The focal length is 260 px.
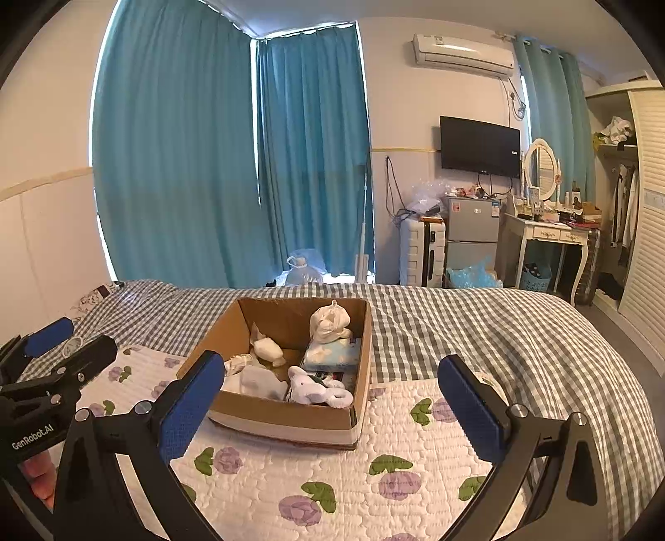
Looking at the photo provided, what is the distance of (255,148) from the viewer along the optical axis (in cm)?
191.6

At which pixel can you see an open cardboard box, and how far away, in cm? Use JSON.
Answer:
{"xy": [290, 420], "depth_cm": 23.6}

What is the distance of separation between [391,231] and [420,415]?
1.886 metres

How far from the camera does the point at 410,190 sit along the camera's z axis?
189.4cm

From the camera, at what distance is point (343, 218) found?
214.1 cm

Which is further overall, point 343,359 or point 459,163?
point 459,163

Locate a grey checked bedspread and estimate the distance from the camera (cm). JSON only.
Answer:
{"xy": [498, 333], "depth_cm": 40.4}

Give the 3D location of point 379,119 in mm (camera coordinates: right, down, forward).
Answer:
(373, -1270, 1727)

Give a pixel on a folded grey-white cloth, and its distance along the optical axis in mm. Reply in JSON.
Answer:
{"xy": [260, 382], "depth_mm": 305}

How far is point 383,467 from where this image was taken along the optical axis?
0.237 m

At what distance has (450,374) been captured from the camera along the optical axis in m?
0.092

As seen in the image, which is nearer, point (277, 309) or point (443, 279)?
point (277, 309)

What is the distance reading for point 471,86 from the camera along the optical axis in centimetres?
141.5

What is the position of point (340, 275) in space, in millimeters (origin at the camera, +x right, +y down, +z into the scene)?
(71, -33, 2304)

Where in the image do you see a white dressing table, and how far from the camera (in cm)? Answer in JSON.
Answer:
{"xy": [545, 237], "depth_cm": 136.4}

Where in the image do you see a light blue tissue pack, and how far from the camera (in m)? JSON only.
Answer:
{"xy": [332, 354], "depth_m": 0.323}

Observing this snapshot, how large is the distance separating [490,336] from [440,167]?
1759 millimetres

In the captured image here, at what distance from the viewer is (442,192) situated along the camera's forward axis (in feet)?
5.378

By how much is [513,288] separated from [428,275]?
69.7cm

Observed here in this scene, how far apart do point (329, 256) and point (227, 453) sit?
205.5 cm

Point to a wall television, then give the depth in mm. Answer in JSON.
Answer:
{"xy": [479, 145], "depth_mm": 1561}

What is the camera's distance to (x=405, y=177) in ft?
6.108

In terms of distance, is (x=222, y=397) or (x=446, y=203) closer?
(x=222, y=397)
